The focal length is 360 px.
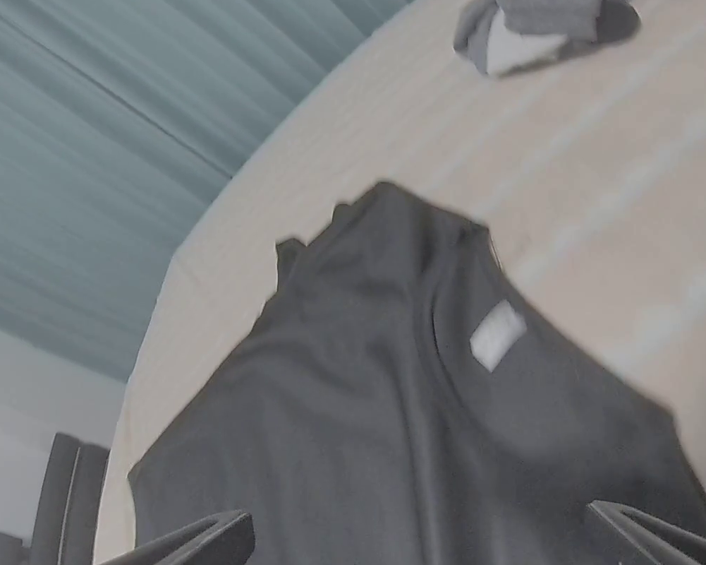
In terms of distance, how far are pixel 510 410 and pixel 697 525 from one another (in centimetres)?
9.6

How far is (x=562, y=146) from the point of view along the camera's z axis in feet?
0.752

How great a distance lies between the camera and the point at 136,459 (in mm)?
584

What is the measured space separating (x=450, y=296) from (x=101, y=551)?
2.805ft

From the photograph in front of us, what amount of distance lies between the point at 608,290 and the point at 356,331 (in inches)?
6.95

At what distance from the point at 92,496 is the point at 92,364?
0.855 m

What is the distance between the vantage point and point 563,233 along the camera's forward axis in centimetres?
19.3

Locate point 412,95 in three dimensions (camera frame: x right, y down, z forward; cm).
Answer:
(7.5, -25.5, 47.3)

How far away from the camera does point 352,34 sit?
50.39 inches

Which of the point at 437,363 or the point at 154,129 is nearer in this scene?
the point at 437,363

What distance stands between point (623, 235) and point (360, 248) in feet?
0.695

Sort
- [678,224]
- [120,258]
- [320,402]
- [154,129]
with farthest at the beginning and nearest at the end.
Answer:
[120,258]
[154,129]
[320,402]
[678,224]

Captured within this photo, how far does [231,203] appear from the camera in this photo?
3.286 feet

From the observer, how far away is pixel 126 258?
175.5 centimetres

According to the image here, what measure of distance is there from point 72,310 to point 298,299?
2197mm

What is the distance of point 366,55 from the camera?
85.4cm

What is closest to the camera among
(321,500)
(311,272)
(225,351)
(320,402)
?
(321,500)

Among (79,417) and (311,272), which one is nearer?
(311,272)

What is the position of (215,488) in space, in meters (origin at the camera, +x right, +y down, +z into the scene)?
(-0.141, 0.195, 0.318)

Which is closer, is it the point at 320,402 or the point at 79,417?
the point at 320,402

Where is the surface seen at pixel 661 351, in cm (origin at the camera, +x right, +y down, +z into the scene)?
(13.3, 2.7, 12.3)

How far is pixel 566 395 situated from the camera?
140mm

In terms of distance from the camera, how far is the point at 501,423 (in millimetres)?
158
